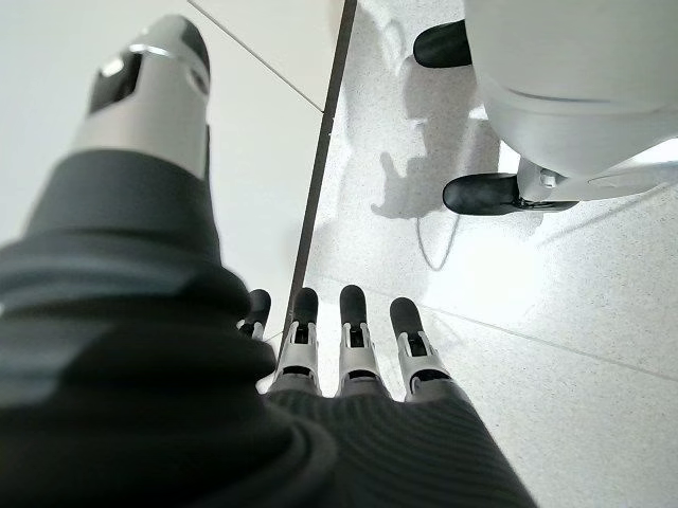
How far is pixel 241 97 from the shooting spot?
0.399 metres

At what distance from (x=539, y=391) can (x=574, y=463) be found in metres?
0.117

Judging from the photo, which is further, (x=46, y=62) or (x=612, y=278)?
(x=612, y=278)

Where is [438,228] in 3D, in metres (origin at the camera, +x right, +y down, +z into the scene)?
(0.216, -0.010, 0.598)

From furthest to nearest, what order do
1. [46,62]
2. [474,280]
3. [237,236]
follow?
[474,280]
[237,236]
[46,62]

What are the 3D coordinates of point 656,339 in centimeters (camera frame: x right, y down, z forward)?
(49.4, 15.4, 50.0)

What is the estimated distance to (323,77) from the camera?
1.874 feet

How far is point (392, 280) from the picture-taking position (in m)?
0.625

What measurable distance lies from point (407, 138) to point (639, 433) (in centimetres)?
57.7

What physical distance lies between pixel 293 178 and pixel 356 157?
15.3 centimetres

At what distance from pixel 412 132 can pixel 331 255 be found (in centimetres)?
27.4

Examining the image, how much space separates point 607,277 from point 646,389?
0.562ft

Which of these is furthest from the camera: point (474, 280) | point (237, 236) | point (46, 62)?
point (474, 280)

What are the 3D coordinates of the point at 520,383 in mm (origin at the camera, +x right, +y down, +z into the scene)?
(335, 247, 563)

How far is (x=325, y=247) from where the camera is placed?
2.178 ft

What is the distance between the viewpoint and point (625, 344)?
513 millimetres

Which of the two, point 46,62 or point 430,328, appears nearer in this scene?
point 46,62

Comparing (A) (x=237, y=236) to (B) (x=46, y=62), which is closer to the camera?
(B) (x=46, y=62)

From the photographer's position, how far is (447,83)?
1.937 feet

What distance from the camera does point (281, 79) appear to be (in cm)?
46.5

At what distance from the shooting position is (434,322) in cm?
60.7

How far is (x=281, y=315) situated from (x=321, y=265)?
0.126 meters

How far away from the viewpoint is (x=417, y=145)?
0.607m
